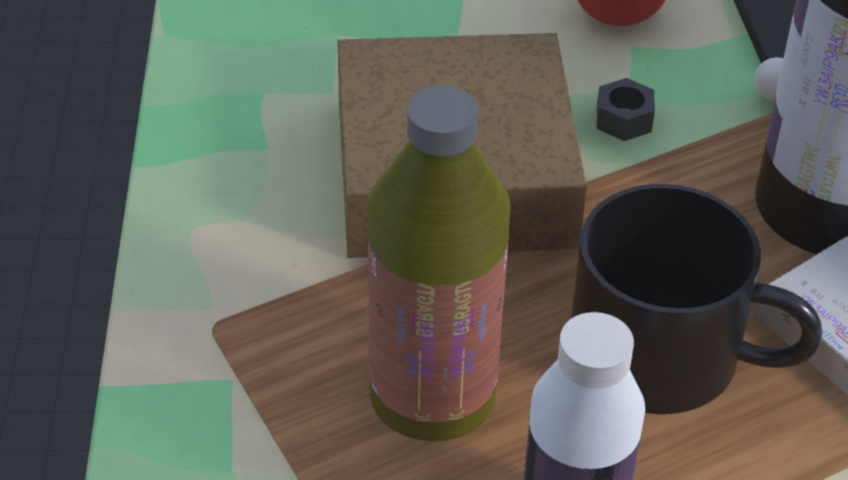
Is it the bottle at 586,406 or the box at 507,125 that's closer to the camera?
The bottle
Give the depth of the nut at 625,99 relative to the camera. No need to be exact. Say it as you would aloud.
One thousand six millimetres
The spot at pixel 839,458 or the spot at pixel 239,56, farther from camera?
The spot at pixel 239,56
